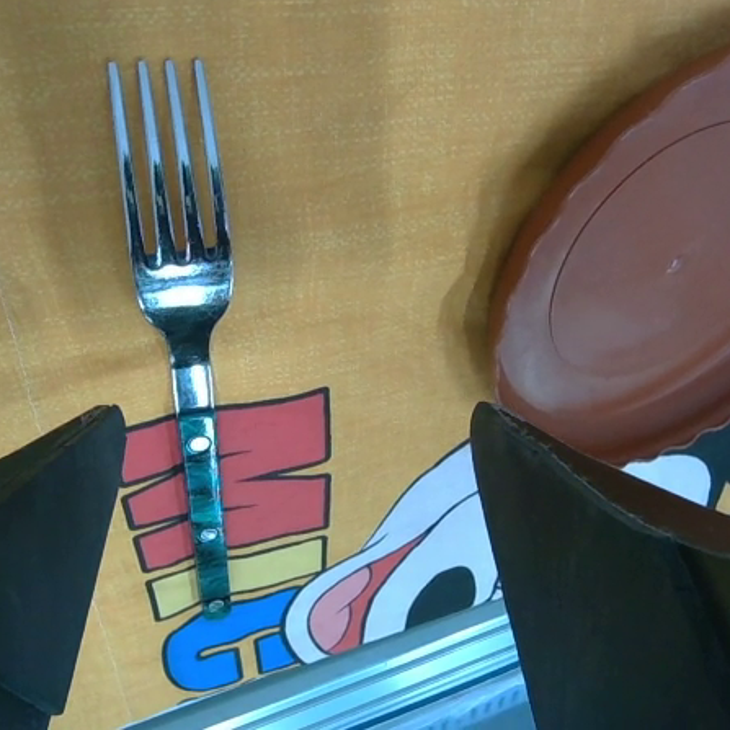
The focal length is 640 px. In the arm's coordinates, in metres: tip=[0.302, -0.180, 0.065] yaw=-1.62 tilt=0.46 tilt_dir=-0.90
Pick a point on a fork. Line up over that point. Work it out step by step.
Fork: at (182, 288)
Spot straight below the gripper: (240, 324)
Offset right in the picture ≈ -0.017 m
Offset up in the picture ≈ 0.020 m
Picture right, in the arm's axes = (cos(yaw), sin(yaw)) = (cos(-1.62), sin(-1.62)) = (-0.049, -0.999)
Picture up, in the arm's axes = (-sin(yaw), cos(yaw)) = (0.999, -0.049)
Move = offset right × picture right + offset up × picture up = -0.017 × (-0.049, -0.999) + 0.020 × (0.999, -0.049) = (0.021, 0.016) m
Target = tip + move = (0.302, -0.180) + (0.021, 0.016) = (0.323, -0.164) m
Distance to move = √(0.021² + 0.016²) = 0.026 m
Lined up before the move (within 0.02 m)? 0.026 ≥ 0.02, so no
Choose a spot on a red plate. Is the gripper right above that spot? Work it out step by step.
Red plate: at (647, 317)
Spot straight below the gripper: (240, 324)
Offset right in the picture ≈ 0.162 m
Offset up in the picture ≈ -0.031 m
Picture right, in the arm's axes = (cos(yaw), sin(yaw)) = (cos(-1.62), sin(-1.62)) = (-0.049, -0.999)
Picture up, in the arm's axes = (-sin(yaw), cos(yaw)) = (0.999, -0.049)
Move = offset right × picture right + offset up × picture up = 0.162 × (-0.049, -0.999) + (-0.031) × (0.999, -0.049) = (-0.039, -0.160) m
Target = tip + move = (0.302, -0.180) + (-0.039, -0.160) = (0.263, -0.340) m
Distance to move = √((-0.039)² + (-0.160)²) = 0.165 m
Lined up (within 0.02 m)? 0.165 ≥ 0.02, so no
